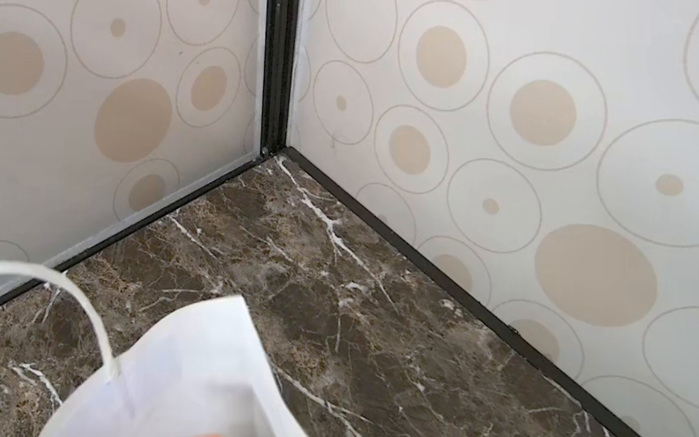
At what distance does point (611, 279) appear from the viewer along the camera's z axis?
521 millimetres

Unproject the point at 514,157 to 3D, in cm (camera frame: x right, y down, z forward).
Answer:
(15.5, -5.5, 53.4)

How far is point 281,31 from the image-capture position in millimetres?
639

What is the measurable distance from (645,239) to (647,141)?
0.084 metres

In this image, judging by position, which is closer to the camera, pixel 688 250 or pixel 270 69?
pixel 688 250

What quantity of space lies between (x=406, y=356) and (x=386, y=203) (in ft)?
0.689

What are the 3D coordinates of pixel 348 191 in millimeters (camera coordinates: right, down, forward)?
(-8, -35, 720)

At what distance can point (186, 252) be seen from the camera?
572mm

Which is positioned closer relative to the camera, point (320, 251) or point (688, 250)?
point (688, 250)

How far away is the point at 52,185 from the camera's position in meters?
0.521

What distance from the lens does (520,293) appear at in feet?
1.957

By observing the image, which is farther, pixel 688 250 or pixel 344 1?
pixel 344 1

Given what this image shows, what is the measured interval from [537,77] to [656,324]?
238mm

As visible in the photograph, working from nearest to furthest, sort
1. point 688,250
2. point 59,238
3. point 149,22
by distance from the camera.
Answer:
point 688,250
point 149,22
point 59,238

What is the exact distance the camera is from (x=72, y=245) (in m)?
0.589

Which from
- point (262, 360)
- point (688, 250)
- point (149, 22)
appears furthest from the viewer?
point (149, 22)

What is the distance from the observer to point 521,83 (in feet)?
1.634

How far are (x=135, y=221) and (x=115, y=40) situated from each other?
0.251 meters

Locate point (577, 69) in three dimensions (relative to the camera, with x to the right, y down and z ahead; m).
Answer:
(0.181, -0.114, 0.462)

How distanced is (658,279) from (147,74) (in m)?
0.545

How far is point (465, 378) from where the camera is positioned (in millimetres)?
539

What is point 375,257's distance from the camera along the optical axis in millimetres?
624

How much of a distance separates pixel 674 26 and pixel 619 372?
0.312 m
